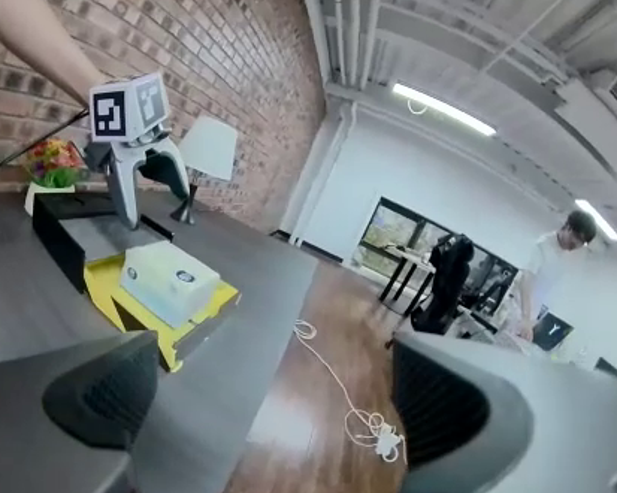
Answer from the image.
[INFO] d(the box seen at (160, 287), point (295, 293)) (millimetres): 373
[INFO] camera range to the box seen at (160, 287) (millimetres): 274
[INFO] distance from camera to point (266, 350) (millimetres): 359
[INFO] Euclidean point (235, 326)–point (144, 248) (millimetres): 205
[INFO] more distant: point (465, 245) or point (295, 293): point (465, 245)
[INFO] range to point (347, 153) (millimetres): 3496
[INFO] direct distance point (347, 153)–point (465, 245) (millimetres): 2512
